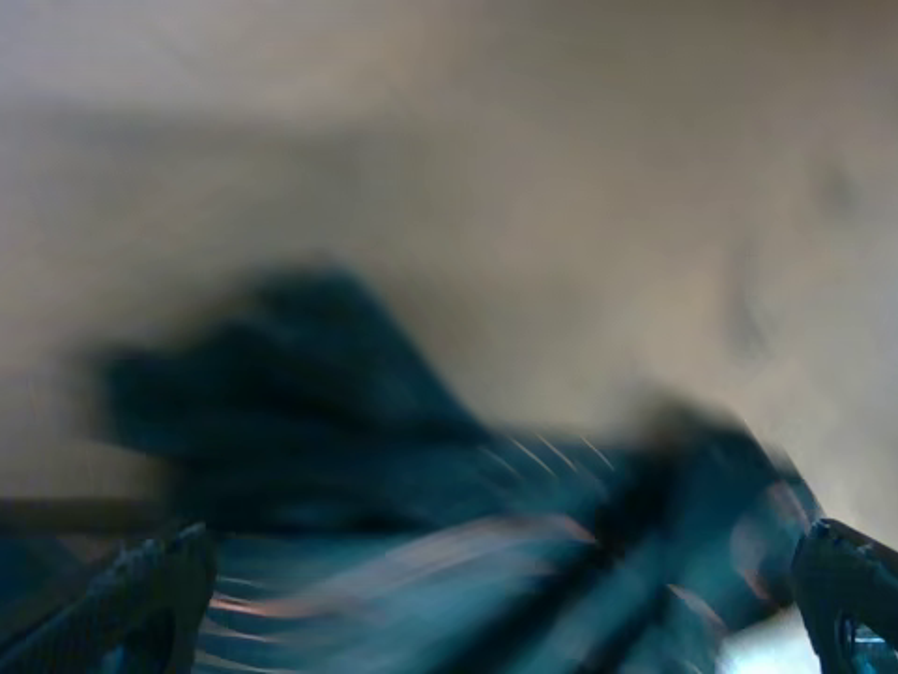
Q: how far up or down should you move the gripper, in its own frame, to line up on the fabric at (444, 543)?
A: The gripper should go 109 millimetres down.
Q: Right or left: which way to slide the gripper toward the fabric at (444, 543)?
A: Easy: left.
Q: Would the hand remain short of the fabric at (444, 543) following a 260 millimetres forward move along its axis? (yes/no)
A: No.
